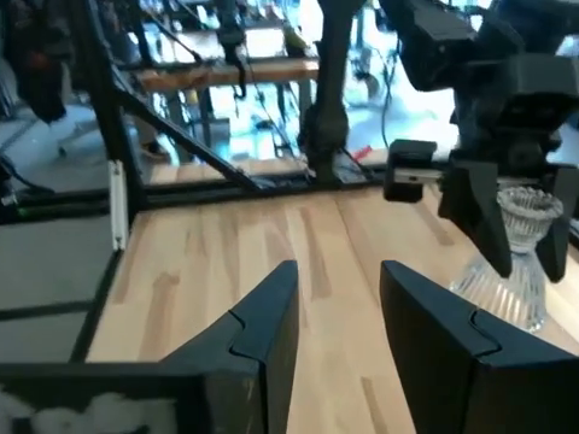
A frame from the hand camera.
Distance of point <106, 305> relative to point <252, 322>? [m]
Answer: 0.559 metres.
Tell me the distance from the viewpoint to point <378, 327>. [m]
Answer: 0.503 metres.
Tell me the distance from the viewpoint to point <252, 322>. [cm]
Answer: 7.0 centimetres.
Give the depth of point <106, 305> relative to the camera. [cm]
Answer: 56.1 centimetres.
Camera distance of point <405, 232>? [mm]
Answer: 666 millimetres.
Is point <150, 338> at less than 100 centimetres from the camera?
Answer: Yes.
